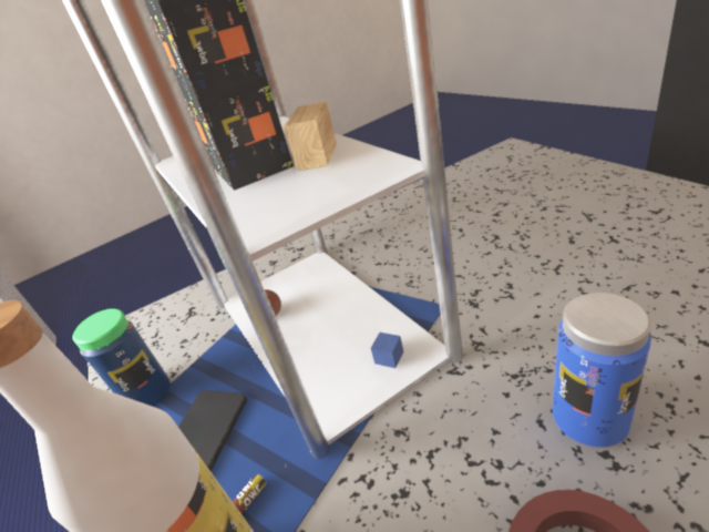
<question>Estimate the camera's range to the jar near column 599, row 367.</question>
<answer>Approximately 338 millimetres.</answer>
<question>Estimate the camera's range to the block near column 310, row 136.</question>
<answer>Approximately 415 millimetres.</answer>
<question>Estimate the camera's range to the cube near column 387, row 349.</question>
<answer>Approximately 503 millimetres.</answer>
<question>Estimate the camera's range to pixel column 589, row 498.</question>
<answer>Approximately 345 millimetres.</answer>
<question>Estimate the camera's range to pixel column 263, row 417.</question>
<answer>Approximately 504 millimetres.</answer>
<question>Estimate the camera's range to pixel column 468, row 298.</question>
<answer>Approximately 597 millimetres.</answer>
